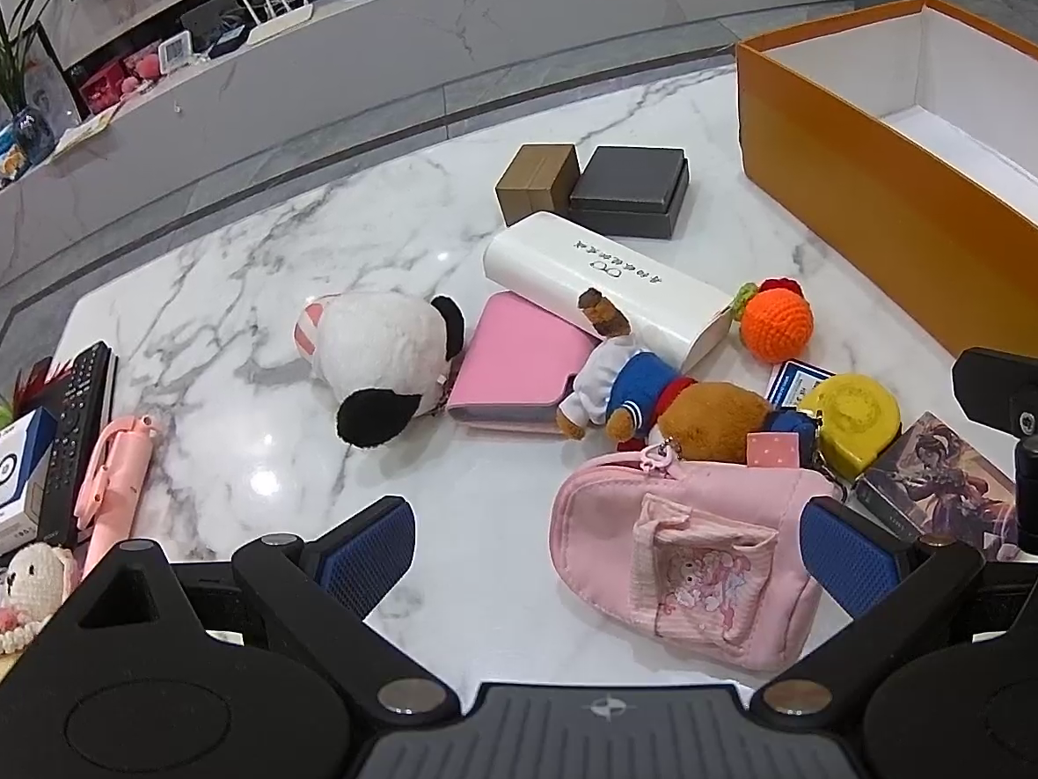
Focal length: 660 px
**Question:** In a mirror-image copy of this picture, where would the yellow tape measure be relative to the pink wallet: right or left?
a) right
b) left
**Answer:** b

**Question:** Suppose the pink pouch gets flicked horizontally so it crosses the whole picture before leaving. Does it go left or right?
a) left
b) right
**Answer:** a

**Question:** If the image were mirrored left-to-right, which side would the blue outfit be on relative to the yellow tape measure, right or left?
a) left
b) right
**Answer:** b

**Question:** If a gradient fades the image to black at its bottom edge, which of the blue outfit or the pink pouch would be dimmed more?
a) the blue outfit
b) the pink pouch
**Answer:** b

**Question:** To crop the orange crochet ball out of this picture while leaving the pink wallet in, which edge, left or right, should the crop come from?
a) right
b) left
**Answer:** a

**Question:** Which way would a fan aimed from the panda plush at the pink pouch push the air, left or right as seen by the camera?
a) right
b) left
**Answer:** a

